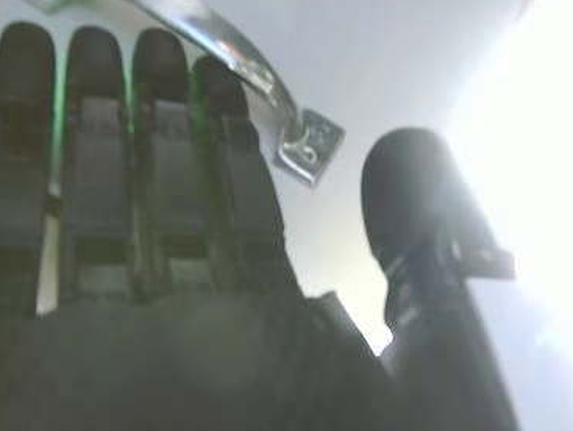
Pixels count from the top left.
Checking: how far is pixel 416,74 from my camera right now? Roughly 260 millimetres
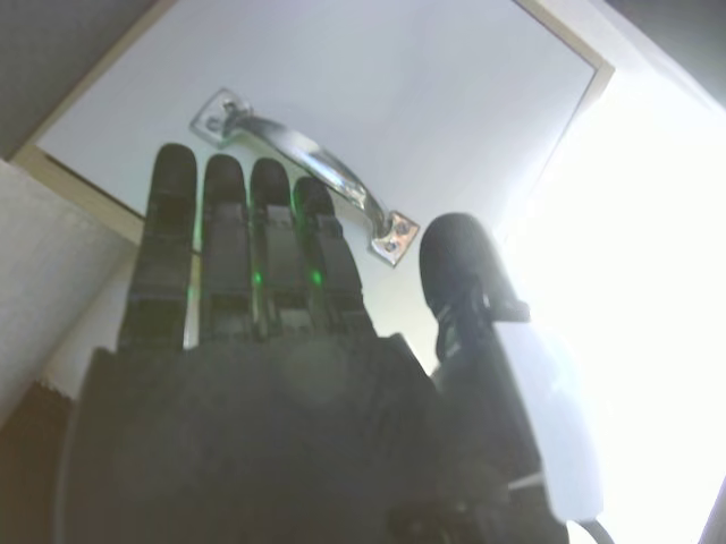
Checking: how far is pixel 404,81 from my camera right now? Roughly 235 millimetres
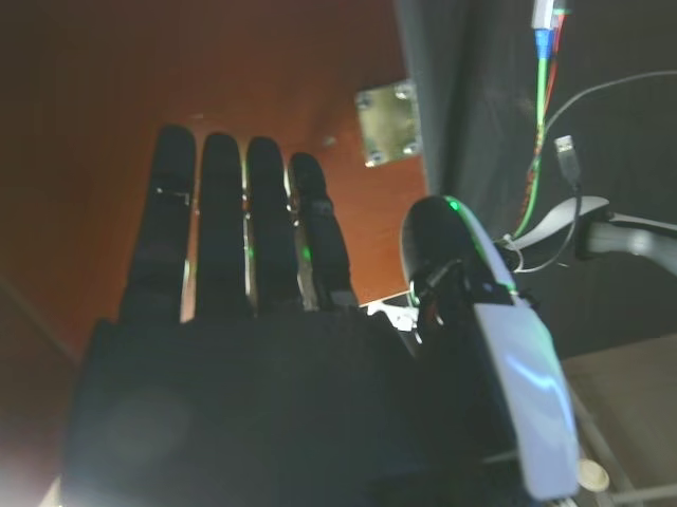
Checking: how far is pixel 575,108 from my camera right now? Roughly 635 millimetres
